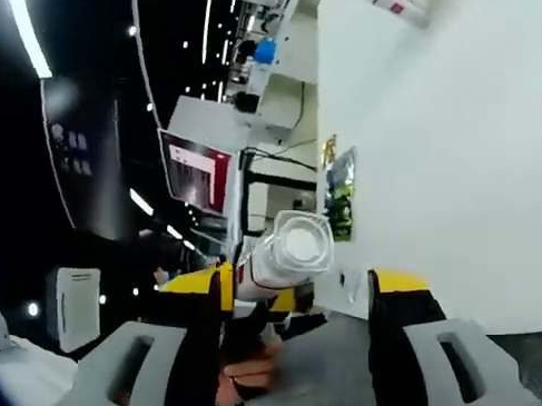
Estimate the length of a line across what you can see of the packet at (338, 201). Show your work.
Actual size ≈ 16.2 cm
Endpoints: (336, 240), (342, 154)
Size in pixels = sqrt((342 - 336)^2 + (240 - 154)^2) = 86 px
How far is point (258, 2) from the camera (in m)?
4.710
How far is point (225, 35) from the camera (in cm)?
521.1
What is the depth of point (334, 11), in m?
0.651
